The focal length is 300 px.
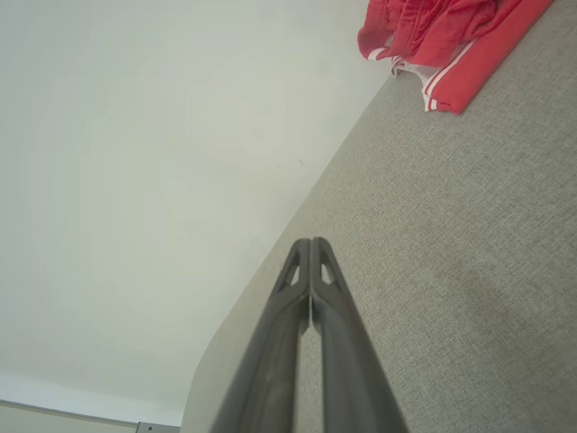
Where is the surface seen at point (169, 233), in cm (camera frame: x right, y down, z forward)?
(-27.8, 4.2, 71.5)

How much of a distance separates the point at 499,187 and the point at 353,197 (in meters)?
0.193

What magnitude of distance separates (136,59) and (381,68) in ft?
1.415

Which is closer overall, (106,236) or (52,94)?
(52,94)

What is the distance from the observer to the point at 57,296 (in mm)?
811

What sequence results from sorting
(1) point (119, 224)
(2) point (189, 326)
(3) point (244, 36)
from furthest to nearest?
(2) point (189, 326) → (1) point (119, 224) → (3) point (244, 36)

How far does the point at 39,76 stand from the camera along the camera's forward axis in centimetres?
55.8

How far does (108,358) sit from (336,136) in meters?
0.953

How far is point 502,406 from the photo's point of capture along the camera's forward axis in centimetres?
12.2

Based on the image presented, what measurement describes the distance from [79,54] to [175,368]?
873 millimetres

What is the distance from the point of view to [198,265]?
756mm

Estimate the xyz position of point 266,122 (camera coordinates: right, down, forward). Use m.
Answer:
(-0.043, -0.182, 0.595)

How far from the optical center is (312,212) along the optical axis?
0.466m

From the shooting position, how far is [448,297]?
0.563ft

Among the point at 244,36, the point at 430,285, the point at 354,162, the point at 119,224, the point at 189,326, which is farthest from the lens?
the point at 189,326

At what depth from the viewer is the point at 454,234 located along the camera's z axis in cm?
18.8

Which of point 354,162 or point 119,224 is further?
point 119,224

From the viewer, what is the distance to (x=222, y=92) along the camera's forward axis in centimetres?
57.2

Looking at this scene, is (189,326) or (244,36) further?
(189,326)

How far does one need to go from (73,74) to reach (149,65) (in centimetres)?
13.3

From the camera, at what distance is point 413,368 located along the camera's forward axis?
0.564 ft

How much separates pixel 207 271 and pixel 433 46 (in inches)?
26.74

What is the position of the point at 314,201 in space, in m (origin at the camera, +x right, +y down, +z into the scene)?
(0.042, -0.025, 0.482)
